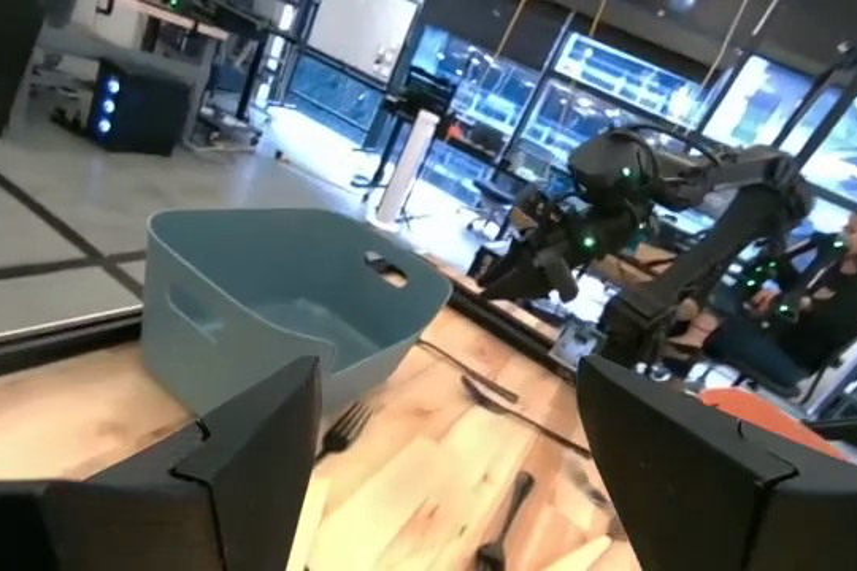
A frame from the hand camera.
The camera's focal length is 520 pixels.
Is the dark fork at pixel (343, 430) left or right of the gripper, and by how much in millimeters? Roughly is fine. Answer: left: 62 mm
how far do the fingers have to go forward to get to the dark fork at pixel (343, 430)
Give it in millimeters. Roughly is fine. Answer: 274 mm
